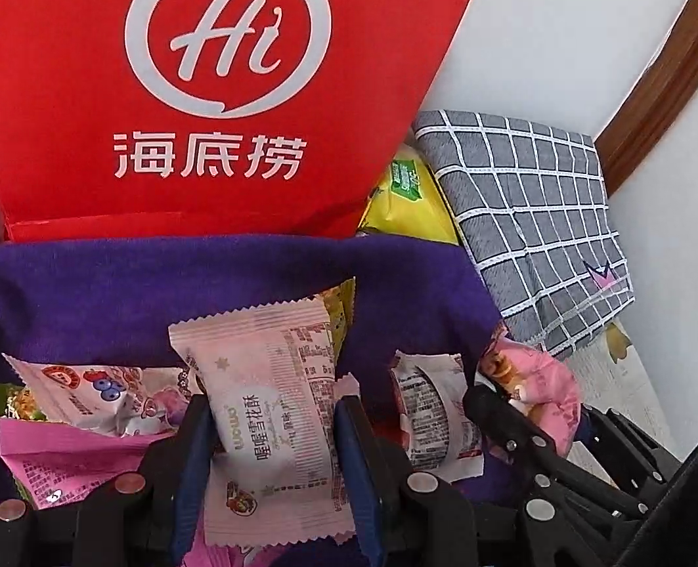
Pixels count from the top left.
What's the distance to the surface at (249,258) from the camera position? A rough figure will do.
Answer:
23 cm
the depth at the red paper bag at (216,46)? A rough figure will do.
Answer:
14 cm
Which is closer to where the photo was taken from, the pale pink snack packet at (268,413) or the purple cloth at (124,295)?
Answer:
The pale pink snack packet
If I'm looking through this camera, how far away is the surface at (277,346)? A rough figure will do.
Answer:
12 cm
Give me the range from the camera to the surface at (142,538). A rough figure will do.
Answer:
6 cm
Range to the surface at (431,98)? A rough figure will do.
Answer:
34 cm
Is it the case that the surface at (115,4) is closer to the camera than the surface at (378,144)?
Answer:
Yes
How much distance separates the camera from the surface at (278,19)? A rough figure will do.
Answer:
14 cm
